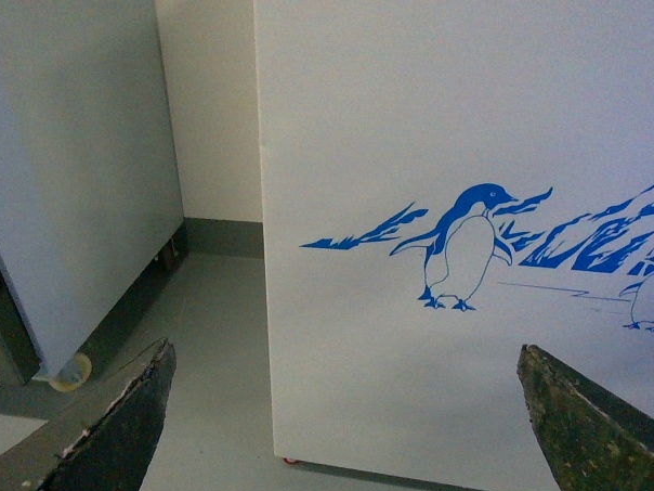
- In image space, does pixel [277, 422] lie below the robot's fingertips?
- yes
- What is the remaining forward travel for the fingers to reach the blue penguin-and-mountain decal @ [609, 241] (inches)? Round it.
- approx. 9 inches
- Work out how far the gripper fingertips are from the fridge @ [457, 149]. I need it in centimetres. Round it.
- approx. 28 centimetres
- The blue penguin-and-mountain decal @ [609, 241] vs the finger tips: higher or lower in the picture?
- higher
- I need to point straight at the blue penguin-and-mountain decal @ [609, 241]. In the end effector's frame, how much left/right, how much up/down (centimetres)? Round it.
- right: 24 centimetres, down: 9 centimetres
